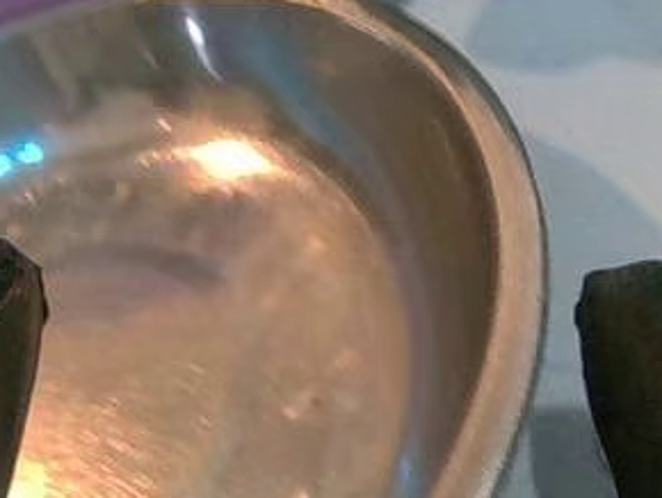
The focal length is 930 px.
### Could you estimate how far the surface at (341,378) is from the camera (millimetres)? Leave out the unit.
139

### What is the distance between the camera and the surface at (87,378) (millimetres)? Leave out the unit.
154

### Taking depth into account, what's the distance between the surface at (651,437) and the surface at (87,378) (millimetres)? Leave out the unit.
98

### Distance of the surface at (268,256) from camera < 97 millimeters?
No.

